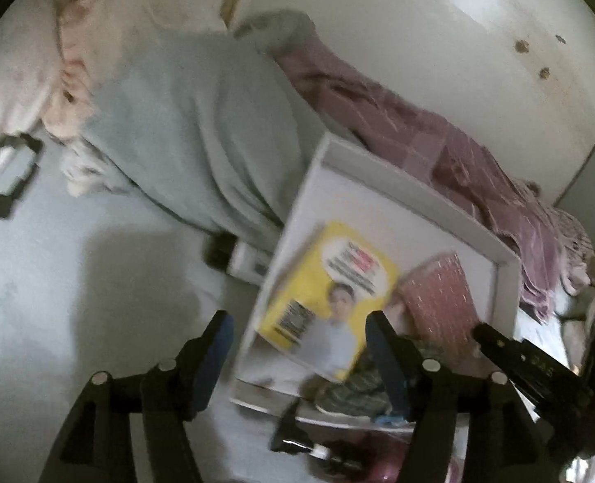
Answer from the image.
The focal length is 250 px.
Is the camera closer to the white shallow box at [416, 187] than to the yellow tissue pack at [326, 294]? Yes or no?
No.
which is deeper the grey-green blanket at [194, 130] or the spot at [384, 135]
spot at [384, 135]
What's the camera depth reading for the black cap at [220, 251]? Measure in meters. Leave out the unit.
0.198
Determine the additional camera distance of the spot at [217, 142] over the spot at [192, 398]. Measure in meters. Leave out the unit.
0.121
